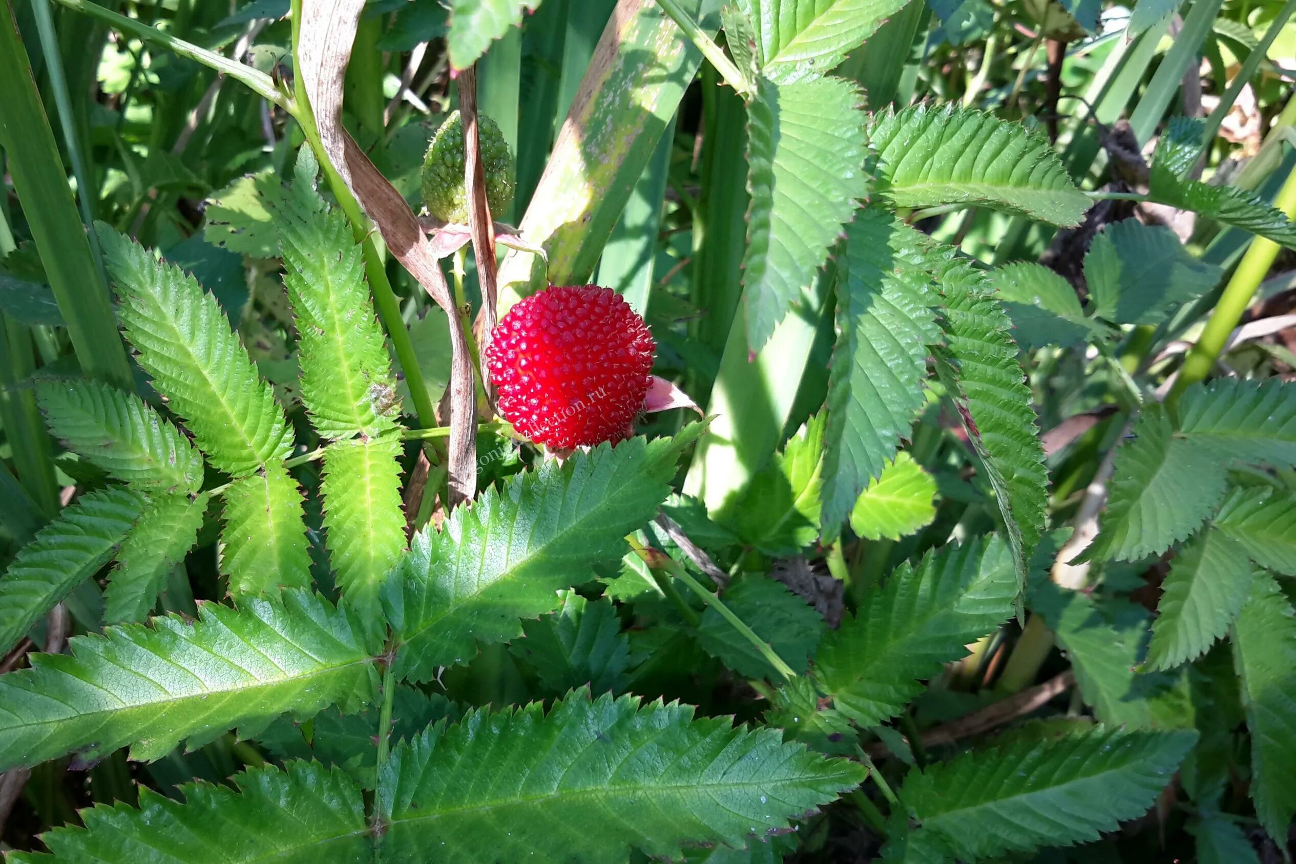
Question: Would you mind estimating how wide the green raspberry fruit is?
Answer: About 0.6 inches

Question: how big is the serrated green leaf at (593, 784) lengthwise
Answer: About 2.5 inches

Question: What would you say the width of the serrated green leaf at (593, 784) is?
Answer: About 0.9 inches

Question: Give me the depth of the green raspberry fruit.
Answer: About 6.9 inches

